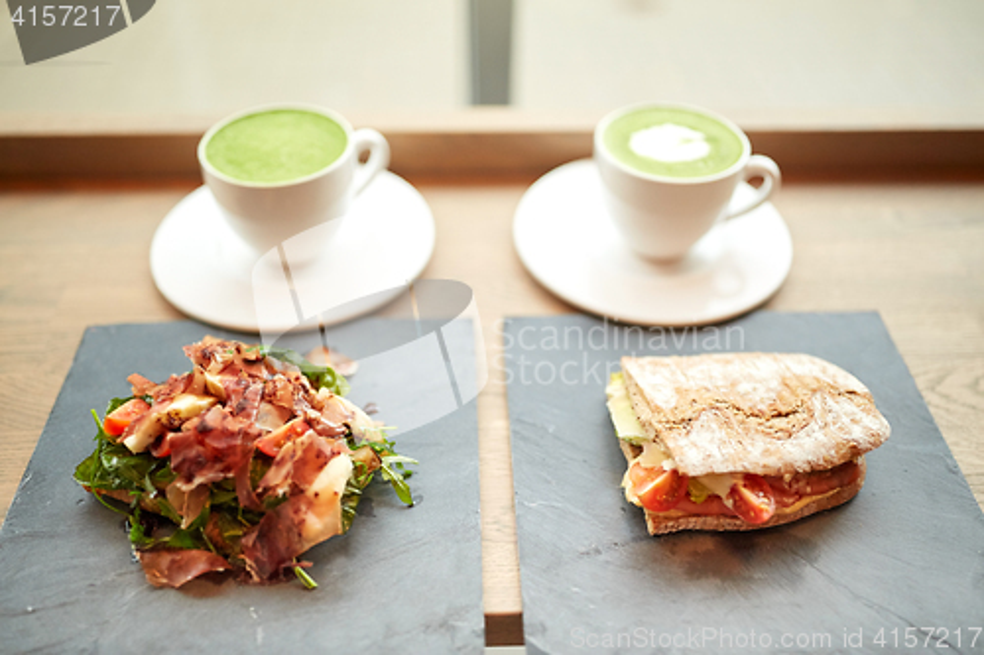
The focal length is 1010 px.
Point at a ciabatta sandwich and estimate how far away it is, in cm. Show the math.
Location: (740, 437)
Endpoints: (620, 439), (888, 433)
Span in pixels = √((888 - 620)² + (439 - 433)²) = 268 px
Actual span ≈ 13.2 cm
Depth = focal length × actual span / span in pixels = 1010 × 13.2 / 268 = 49.7 cm
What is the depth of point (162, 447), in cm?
47.4
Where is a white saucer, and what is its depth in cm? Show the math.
Location: (317, 286)
Endpoints: (154, 280), (433, 244)
Span in pixels = √((433 - 154)² + (280 - 244)²) = 281 px
Actual span ≈ 16.9 cm
Depth = focal length × actual span / span in pixels = 1010 × 16.9 / 281 = 60.7 cm
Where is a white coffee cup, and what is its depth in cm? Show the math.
Location: (296, 195)
Endpoints: (223, 213), (388, 160)
Span in pixels = √((388 - 223)² + (213 - 160)²) = 173 px
Actual span ≈ 9.6 cm
Depth = focal length × actual span / span in pixels = 1010 × 9.6 / 173 = 56.0 cm
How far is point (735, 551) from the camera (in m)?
0.483
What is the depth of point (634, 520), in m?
0.492
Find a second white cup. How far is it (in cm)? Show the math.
Location: (676, 176)
Endpoints: (599, 172), (780, 179)
Span in pixels = √((780 - 599)² + (179 - 172)²) = 181 px
Actual span ≈ 10.3 cm
Depth = focal length × actual span / span in pixels = 1010 × 10.3 / 181 = 57.5 cm
